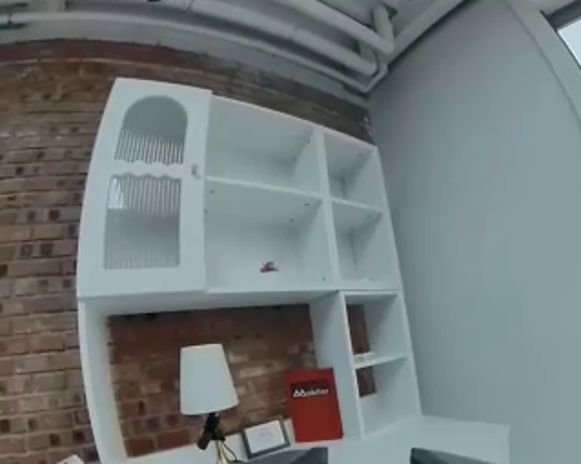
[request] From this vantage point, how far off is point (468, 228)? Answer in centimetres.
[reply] 103.1 cm
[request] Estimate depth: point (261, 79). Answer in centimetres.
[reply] 156.7 cm
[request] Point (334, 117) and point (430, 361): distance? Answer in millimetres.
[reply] 1499 mm
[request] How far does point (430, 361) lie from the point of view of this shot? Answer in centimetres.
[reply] 106.9 cm
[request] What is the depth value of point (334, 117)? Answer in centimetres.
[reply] 170.4 cm
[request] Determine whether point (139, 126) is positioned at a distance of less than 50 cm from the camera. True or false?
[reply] false
